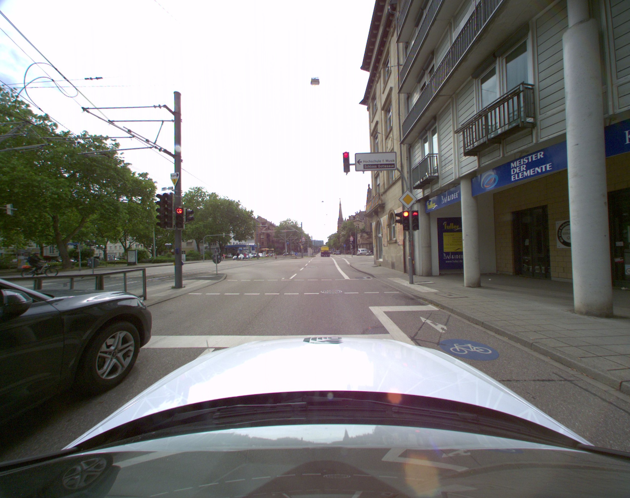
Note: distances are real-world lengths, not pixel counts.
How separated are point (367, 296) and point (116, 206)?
116 feet

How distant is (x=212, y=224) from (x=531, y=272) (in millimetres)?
69586

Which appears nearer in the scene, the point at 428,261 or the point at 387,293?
the point at 387,293

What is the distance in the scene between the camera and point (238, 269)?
66.1 feet

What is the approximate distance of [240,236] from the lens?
75.9 meters

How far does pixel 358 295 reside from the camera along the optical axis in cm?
777

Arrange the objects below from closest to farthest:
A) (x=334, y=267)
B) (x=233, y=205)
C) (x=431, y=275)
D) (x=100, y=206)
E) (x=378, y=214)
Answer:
(x=431, y=275), (x=378, y=214), (x=334, y=267), (x=100, y=206), (x=233, y=205)

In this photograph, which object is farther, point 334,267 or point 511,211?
point 334,267

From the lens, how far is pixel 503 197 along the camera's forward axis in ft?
37.9

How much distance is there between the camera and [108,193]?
2804cm

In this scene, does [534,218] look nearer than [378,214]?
Yes

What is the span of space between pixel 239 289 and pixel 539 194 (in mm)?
12673

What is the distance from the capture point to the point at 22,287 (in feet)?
6.28

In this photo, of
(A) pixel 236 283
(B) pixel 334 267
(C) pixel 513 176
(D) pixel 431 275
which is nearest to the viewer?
(C) pixel 513 176

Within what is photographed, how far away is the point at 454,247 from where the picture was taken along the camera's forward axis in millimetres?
12202

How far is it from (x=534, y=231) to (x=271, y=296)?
44.3ft

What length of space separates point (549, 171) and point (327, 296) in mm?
6641

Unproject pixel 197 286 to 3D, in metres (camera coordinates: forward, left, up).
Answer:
(9.82, 5.09, -1.60)

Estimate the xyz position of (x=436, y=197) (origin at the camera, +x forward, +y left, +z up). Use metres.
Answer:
(10.88, -5.39, 2.28)

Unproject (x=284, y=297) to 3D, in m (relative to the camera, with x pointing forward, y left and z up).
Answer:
(7.52, 1.12, -1.57)

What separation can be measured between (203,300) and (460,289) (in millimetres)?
8357

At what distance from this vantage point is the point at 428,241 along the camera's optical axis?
39.5 ft

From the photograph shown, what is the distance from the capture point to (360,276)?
13.6 metres
